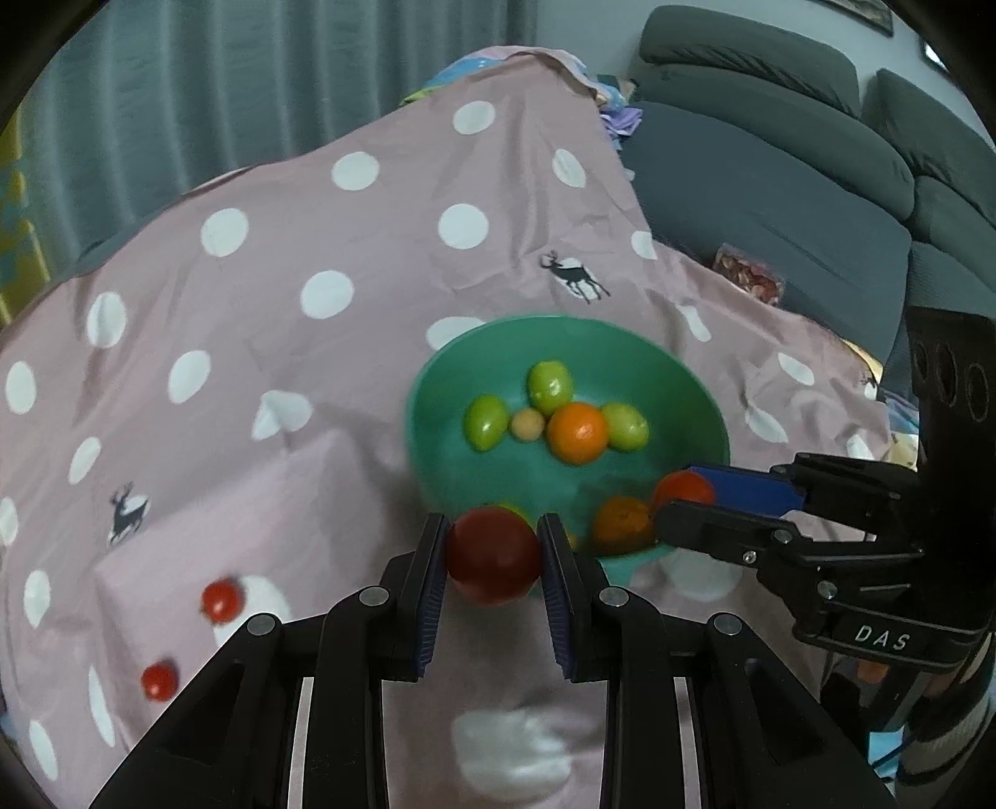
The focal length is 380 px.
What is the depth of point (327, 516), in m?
0.241
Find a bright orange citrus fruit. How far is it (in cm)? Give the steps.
Pixel: (576, 428)
Edge pixels: (577, 402), (577, 465)
Apparent size = 465 − 402 = 63 px
Physical size ≈ 4.6 cm
Distance from the camera = focal length × physical size / apparent size = 380 × 4.6 / 63 = 27.7 cm
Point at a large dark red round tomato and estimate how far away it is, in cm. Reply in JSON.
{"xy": [492, 549], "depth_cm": 10.1}
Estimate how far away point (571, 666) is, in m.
0.066
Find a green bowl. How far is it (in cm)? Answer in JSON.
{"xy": [614, 366], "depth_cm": 30.3}
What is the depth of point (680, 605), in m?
0.210
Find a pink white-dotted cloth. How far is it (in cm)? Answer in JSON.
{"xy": [202, 406], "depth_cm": 32.5}
